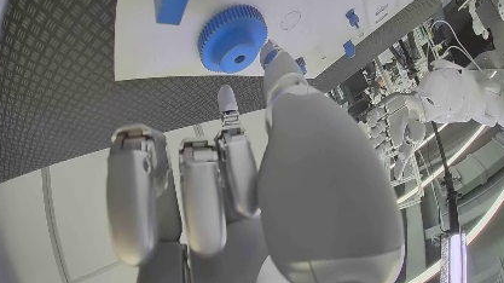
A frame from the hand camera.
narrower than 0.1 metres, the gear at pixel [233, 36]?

Yes.

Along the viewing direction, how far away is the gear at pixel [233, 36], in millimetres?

115 millimetres.

